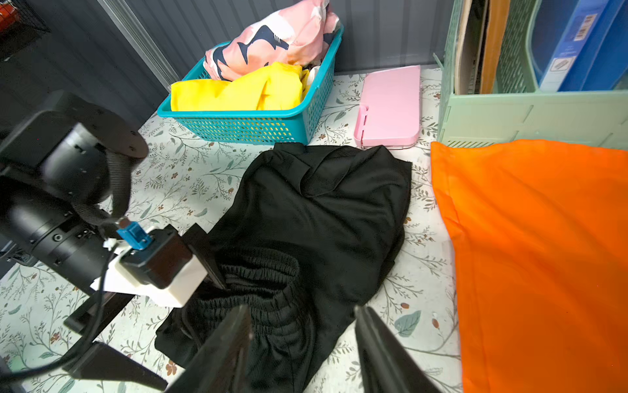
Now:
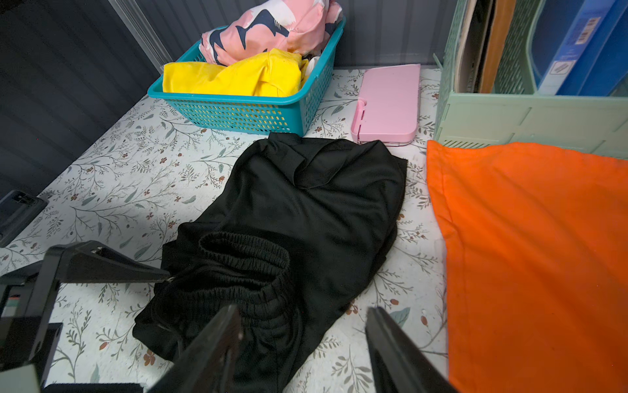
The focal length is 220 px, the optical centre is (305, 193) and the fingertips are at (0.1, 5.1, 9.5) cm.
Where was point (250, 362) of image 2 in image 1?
[266, 369]
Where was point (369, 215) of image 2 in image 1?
[375, 220]
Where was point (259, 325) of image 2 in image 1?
[273, 332]
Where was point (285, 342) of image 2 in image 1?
[298, 348]
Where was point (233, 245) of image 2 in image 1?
[244, 257]
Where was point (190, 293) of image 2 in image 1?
[208, 301]
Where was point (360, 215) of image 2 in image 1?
[367, 220]
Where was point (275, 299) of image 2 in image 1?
[287, 307]
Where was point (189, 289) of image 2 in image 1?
[207, 297]
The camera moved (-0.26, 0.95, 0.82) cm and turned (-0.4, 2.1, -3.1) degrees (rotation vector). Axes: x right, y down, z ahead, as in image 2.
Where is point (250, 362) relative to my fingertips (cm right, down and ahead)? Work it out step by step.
Same point in image 1: (266, 369)
Lens distortion: small
Corrected for the turn = (266, 369) rotated by (0.4, -2.1, 3.1) degrees = (248, 365)
Parallax in y = 365 - 362 = 3 px, too small to triangulate
Depth ≈ 22.3 cm
Right of the camera ≈ -5.6 cm
Down from the camera ≈ 16.0 cm
From the fingertips = (right, down, depth) - fingertips = (-5.6, 16.0, 22.3) - (0.1, 5.1, 9.5) = (-5.7, 10.9, 12.8) cm
Between the fingers? no
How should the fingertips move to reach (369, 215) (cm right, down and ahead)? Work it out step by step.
Same point in image 1: (375, 220)
Lens distortion: small
Corrected for the turn = (375, 220) rotated by (0.4, -2.1, 3.1) degrees = (365, 222)
Parallax in y = 222 - 215 = 7 px, too small to triangulate
Depth ≈ 28.8 cm
Right of the camera ≈ 8.4 cm
Down from the camera ≈ 2.7 cm
From the fingertips = (right, down, depth) - fingertips = (8.4, 2.7, 28.8) - (0.1, 5.1, 9.5) = (8.3, -2.4, 19.3) cm
Between the fingers? no
